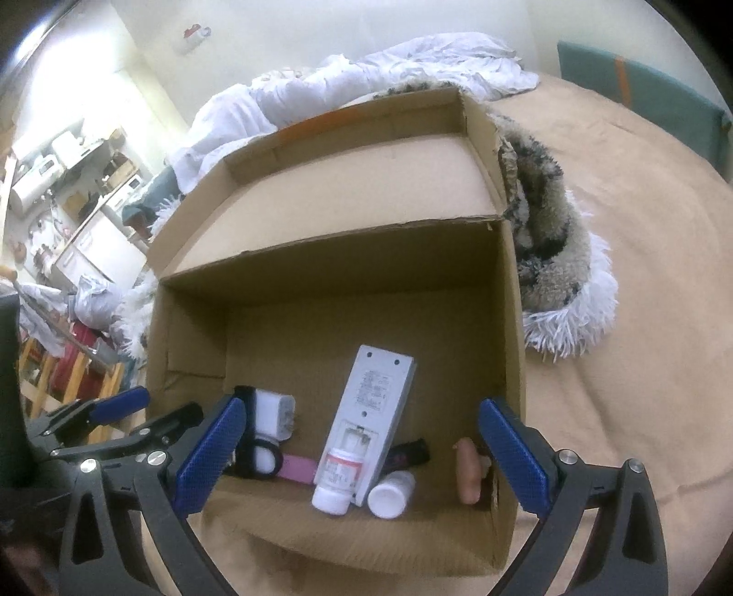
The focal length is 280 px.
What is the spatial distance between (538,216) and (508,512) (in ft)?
0.820

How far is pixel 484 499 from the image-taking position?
0.161 m

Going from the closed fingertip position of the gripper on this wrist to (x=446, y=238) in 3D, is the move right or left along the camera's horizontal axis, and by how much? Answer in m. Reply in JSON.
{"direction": "right", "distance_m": 0.042}

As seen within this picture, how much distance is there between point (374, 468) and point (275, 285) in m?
0.161

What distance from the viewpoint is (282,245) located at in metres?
0.159

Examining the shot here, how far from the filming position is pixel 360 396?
203mm

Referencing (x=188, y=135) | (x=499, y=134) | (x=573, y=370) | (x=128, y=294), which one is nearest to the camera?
(x=499, y=134)

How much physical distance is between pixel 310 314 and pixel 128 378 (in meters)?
1.637

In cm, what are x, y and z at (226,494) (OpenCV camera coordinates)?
(-11.2, 14.3, 17.5)

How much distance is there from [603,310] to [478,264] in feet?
0.441

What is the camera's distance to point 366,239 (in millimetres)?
148

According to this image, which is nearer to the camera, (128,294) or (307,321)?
(307,321)

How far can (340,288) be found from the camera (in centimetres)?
22.9

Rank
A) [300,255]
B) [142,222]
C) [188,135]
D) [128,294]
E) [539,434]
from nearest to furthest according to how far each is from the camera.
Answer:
[539,434] → [300,255] → [128,294] → [142,222] → [188,135]

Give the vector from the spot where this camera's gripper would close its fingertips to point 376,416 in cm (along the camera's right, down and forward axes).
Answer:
(0.8, 3.4, 6.4)

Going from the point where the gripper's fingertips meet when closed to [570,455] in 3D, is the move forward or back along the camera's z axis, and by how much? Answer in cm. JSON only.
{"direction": "back", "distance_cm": 6.8}

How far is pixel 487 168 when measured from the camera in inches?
5.78

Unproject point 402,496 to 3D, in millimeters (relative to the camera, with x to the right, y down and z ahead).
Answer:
(25, 118, 158)

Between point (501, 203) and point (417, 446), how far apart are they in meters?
0.173

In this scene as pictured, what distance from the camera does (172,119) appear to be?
7.075 ft

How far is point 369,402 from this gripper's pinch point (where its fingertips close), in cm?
7.4

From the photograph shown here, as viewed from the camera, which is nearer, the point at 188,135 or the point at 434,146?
the point at 434,146

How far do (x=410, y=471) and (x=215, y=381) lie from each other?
8.59 inches

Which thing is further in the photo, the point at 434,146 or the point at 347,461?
the point at 434,146

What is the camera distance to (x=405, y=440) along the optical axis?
205 millimetres

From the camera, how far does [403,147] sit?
0.216 metres

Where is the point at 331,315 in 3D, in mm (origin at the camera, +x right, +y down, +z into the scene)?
(-30, -2, 253)
